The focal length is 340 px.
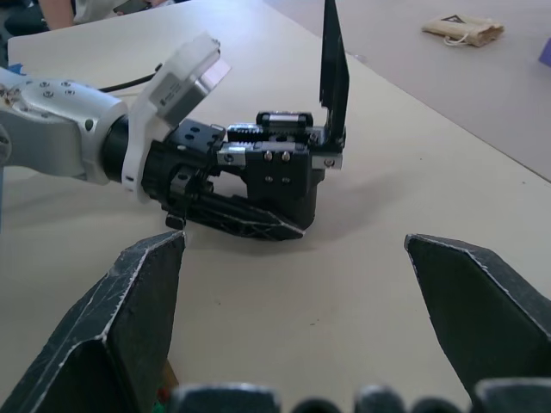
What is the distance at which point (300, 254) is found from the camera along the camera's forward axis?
0.723 ft

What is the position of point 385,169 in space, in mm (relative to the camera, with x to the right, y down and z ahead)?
(88, -26, 268)

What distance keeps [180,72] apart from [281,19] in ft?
1.354

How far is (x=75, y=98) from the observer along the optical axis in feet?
0.686

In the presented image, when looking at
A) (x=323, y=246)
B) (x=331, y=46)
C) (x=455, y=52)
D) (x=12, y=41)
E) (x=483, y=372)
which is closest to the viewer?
(x=483, y=372)

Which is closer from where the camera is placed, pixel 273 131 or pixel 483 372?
pixel 483 372

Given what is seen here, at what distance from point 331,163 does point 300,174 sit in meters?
0.022

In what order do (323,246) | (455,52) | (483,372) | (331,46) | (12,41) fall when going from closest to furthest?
(483,372), (331,46), (323,246), (455,52), (12,41)

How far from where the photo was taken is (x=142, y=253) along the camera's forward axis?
3.01 inches

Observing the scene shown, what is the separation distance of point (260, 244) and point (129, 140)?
0.347 ft

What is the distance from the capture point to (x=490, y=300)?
6.8cm

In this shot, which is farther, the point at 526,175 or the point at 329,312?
the point at 526,175

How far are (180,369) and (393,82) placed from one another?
0.340 metres

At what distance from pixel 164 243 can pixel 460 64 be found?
413 millimetres

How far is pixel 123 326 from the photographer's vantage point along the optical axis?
6.1 cm

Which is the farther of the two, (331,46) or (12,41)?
(12,41)

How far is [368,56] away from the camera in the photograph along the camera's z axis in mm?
406

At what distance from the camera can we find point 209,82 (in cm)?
18.0

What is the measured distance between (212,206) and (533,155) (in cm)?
25.9

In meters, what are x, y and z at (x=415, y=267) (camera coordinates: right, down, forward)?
(0.041, 0.019, 0.098)

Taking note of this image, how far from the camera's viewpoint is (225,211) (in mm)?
214

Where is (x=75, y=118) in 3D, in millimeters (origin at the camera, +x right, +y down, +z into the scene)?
(-124, -52, 204)

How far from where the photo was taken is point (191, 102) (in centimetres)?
18.3
